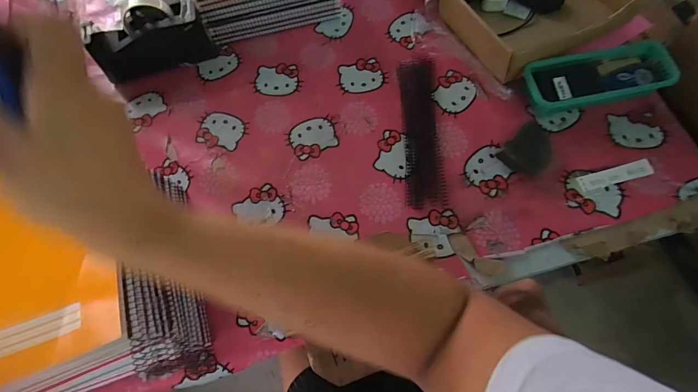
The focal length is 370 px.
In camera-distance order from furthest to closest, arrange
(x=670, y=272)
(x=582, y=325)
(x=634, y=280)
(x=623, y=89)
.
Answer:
(x=582, y=325)
(x=634, y=280)
(x=670, y=272)
(x=623, y=89)

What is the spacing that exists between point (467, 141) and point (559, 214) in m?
0.171

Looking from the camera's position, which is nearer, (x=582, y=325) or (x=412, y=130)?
(x=412, y=130)

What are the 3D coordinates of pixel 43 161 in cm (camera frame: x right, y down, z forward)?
(-14.5, -1.6, 17.7)

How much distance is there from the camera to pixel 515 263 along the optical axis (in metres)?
0.517

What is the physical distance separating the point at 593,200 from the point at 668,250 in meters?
0.404

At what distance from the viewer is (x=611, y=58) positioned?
58.2 cm

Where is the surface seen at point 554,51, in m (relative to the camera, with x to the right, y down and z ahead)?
(0.311, -0.220, 0.565)

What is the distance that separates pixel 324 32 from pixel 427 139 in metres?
0.297

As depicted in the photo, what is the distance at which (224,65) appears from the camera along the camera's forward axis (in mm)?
685

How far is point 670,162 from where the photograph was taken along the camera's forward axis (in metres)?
0.534

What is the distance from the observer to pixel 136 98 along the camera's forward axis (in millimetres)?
669

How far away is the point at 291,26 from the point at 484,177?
45.5 centimetres

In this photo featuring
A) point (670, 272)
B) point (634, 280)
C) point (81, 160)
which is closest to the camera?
point (81, 160)

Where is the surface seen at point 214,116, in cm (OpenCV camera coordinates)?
(-23.5, -13.9, 65.1)

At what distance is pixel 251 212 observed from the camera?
22.74 inches

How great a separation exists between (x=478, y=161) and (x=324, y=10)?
1.292 ft

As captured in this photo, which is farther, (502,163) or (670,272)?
(670,272)

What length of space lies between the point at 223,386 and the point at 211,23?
96.9 cm

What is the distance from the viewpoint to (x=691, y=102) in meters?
0.732

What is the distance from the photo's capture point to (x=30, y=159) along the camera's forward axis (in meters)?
0.173

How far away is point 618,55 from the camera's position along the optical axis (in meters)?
0.586

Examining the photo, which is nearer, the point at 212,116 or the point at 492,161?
the point at 492,161
